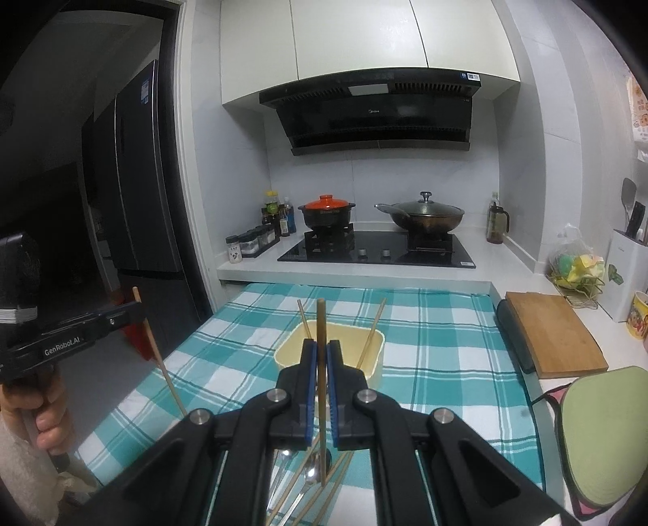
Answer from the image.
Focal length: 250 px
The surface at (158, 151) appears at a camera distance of 0.749 metres.
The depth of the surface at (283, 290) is 0.840 metres.
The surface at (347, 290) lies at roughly 0.795 metres from the camera.
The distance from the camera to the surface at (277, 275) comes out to 0.882 metres.
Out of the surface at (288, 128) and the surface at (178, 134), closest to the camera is the surface at (178, 134).
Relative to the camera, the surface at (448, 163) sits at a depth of 1.001 metres.
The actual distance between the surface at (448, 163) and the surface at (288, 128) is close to 0.789 metres.
